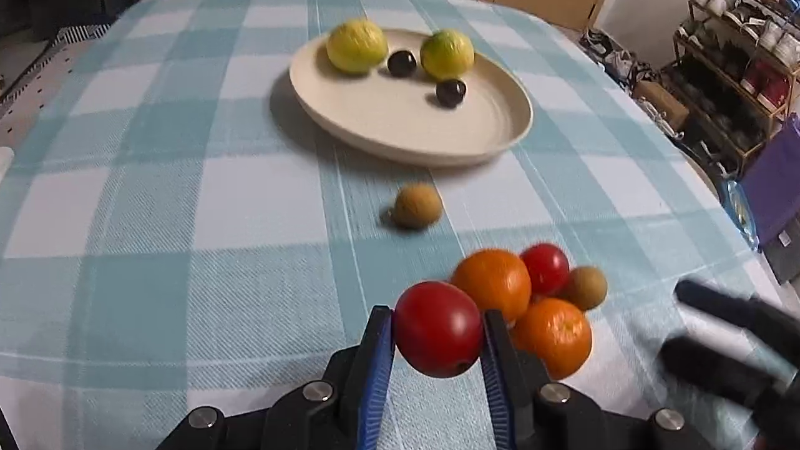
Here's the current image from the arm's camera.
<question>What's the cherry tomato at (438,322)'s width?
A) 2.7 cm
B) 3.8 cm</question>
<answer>A)</answer>
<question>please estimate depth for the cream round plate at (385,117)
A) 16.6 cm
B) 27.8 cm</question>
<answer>B)</answer>
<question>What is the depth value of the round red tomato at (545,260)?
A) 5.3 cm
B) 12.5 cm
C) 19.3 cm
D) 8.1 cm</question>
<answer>C)</answer>
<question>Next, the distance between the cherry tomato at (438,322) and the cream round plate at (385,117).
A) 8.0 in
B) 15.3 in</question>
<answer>A)</answer>
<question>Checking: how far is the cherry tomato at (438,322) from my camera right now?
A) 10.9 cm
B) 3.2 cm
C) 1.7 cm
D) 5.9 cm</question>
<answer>A)</answer>
